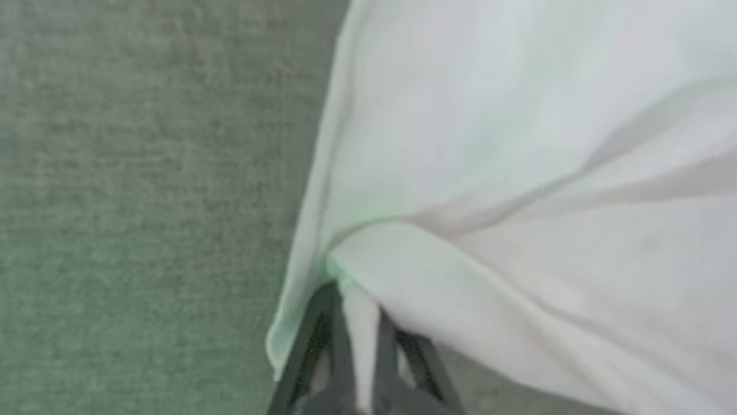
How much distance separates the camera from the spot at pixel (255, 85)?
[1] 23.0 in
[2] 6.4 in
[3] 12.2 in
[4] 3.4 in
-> 4
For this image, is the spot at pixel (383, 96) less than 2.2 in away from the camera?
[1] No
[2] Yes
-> 1
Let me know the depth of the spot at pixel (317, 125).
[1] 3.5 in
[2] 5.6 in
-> 1
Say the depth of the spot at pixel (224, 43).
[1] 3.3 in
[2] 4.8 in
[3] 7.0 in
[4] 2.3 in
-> 1
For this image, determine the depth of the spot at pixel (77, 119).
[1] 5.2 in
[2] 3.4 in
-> 2
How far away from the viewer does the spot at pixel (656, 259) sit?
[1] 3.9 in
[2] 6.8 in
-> 1
